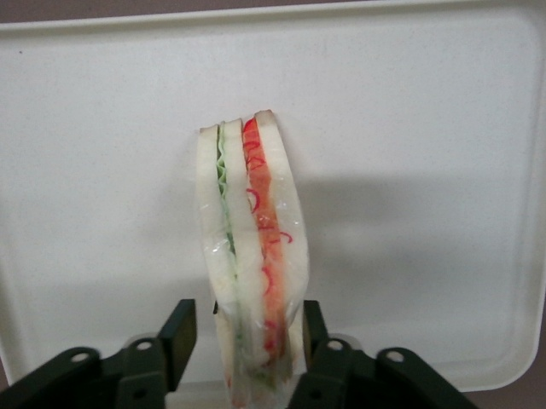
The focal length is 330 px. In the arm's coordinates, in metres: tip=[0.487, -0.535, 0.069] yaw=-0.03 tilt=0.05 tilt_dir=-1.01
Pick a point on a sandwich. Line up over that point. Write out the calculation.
Sandwich: pixel (252, 239)
Going straight down, the gripper lands at: (250, 314)
Error right in the image: about 0.003 m
Error up in the image: about 0.041 m
Image right, in the arm's axes = (cos(yaw), sin(yaw)) = (cos(-0.03), sin(-0.03)) = (1.000, -0.030)
Image up, in the arm's axes = (-sin(yaw), cos(yaw)) = (0.030, 1.000)
Move = error right * image right + error up * image up = 0.003 * (1.000, -0.030) + 0.041 * (0.030, 1.000) = (0.004, 0.041) m
Target = tip + move = (0.487, -0.535) + (0.004, 0.041) = (0.491, -0.494) m
Distance to move = sqrt(0.004^2 + 0.041^2) = 0.041 m
Lined up already (within 0.02 m)? 0.041 >= 0.02, so no
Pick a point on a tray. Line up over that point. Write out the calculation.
Tray: pixel (426, 129)
Going straight down, the gripper lands at: (250, 314)
Error right in the image: about 0.112 m
Error up in the image: about 0.089 m
Image right, in the arm's axes = (cos(yaw), sin(yaw)) = (cos(-0.03), sin(-0.03)) = (1.000, -0.030)
Image up, in the arm's axes = (-sin(yaw), cos(yaw)) = (0.030, 1.000)
Move = error right * image right + error up * image up = 0.112 * (1.000, -0.030) + 0.089 * (0.030, 1.000) = (0.115, 0.086) m
Target = tip + move = (0.487, -0.535) + (0.115, 0.086) = (0.602, -0.449) m
Distance to move = sqrt(0.115^2 + 0.086^2) = 0.144 m
Lined up already (within 0.02 m)? 0.144 >= 0.02, so no
